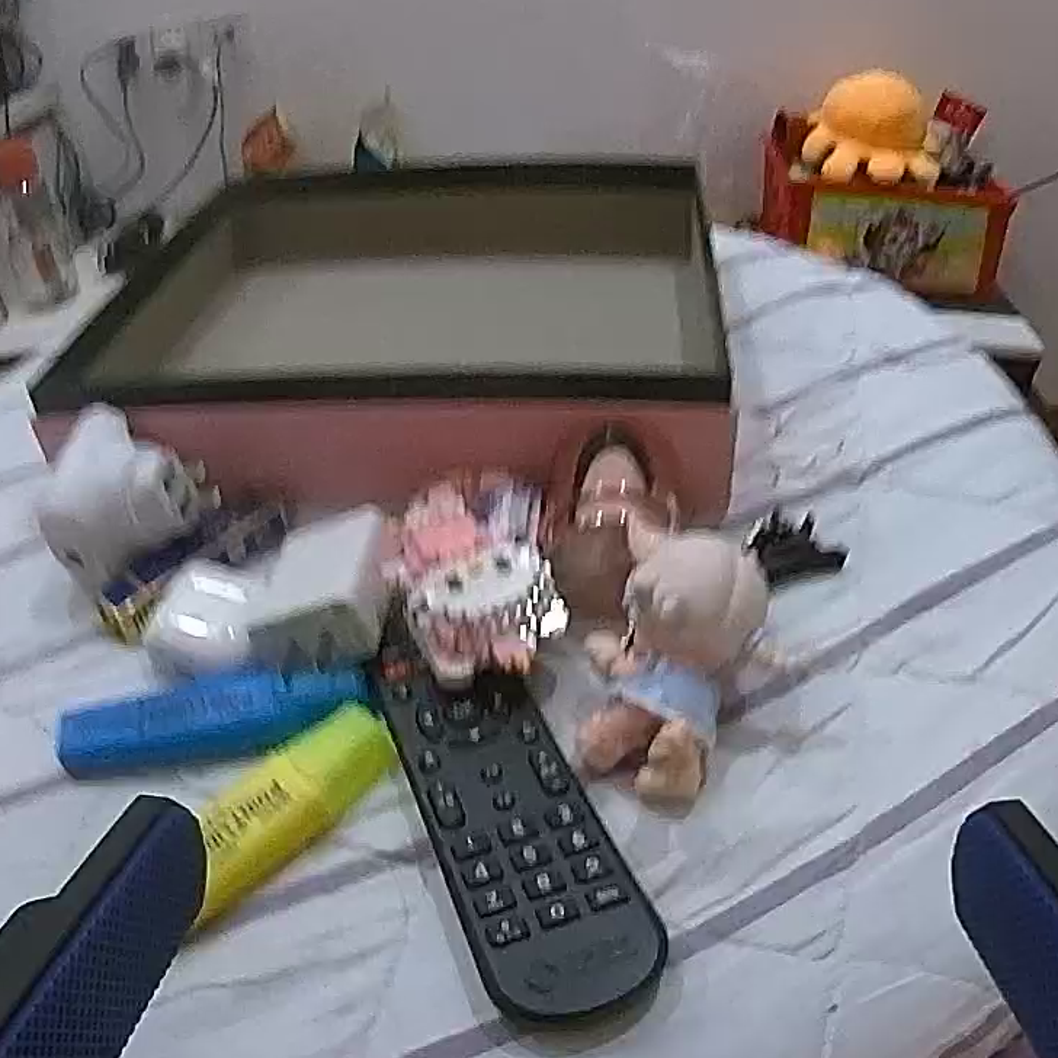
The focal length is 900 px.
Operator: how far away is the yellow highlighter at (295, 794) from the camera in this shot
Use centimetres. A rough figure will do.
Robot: approximately 23 centimetres
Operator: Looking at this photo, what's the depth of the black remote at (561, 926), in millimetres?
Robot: approximately 200 millimetres
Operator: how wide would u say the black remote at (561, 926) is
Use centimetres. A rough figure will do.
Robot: approximately 4 centimetres
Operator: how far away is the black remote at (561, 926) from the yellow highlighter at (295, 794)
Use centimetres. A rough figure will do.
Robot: approximately 8 centimetres
